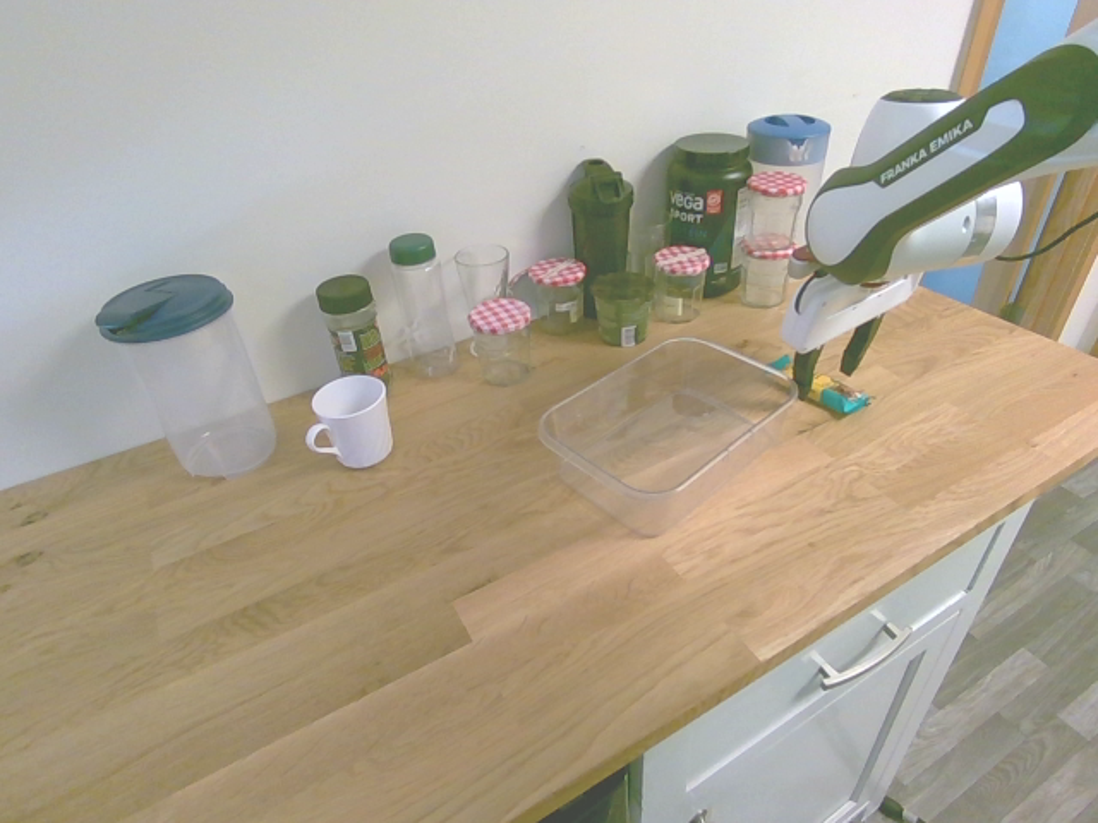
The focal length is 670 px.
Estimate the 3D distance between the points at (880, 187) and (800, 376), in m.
0.315
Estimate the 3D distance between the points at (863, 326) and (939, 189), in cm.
35.7
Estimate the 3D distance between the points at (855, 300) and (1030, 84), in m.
0.340
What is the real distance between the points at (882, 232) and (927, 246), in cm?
5.9
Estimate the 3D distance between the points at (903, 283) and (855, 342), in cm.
9.1
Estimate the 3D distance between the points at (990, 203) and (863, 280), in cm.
11.4
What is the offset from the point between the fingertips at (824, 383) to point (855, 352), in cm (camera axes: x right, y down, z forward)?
3.5, -3.8, -0.8
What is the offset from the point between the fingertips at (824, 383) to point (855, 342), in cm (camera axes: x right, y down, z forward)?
3.3, -5.0, -1.4
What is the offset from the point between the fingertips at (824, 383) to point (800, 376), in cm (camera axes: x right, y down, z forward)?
-4.6, -0.6, -4.2
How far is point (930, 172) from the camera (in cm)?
48.2
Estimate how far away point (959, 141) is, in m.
0.458
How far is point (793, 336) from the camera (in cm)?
72.8
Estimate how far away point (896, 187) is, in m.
0.511
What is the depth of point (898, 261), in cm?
56.6
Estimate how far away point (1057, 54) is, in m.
0.402
